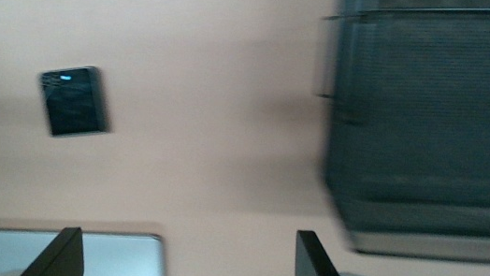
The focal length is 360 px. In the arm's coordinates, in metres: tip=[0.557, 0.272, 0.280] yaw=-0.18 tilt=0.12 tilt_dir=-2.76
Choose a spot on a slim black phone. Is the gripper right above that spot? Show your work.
Slim black phone: at (71, 91)
Going straight down, the gripper lands at: (228, 114)
Offset right in the picture ≈ -0.196 m
Offset up in the picture ≈ 0.029 m
Picture right, in the arm's axes = (cos(yaw), sin(yaw)) = (cos(-0.18), sin(-0.18)) = (0.984, -0.179)
Picture up, in the arm's axes = (-sin(yaw), cos(yaw)) = (0.179, 0.984)
Move = offset right × picture right + offset up × picture up = -0.196 × (0.984, -0.179) + 0.029 × (0.179, 0.984) = (-0.188, 0.064) m
New position = tip + move = (0.557, 0.272) + (-0.188, 0.064) = (0.369, 0.336) m
Distance to move = √((-0.188)² + 0.064²) = 0.199 m
Lined up (within 0.02 m)? 0.199 ≥ 0.02, so no
